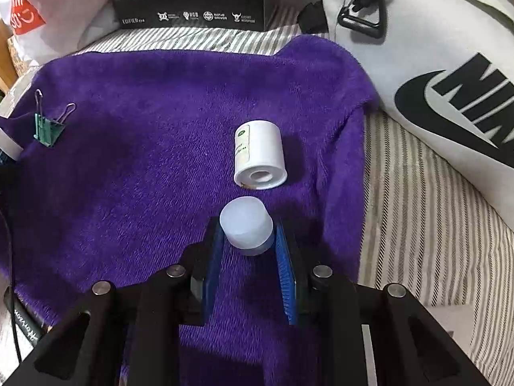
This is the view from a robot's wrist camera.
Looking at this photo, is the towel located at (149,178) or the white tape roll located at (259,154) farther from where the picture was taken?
the towel
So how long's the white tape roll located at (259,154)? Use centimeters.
about 4.1 centimeters
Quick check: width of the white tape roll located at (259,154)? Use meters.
about 0.027 meters
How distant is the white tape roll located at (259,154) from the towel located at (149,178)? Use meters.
about 0.080 meters
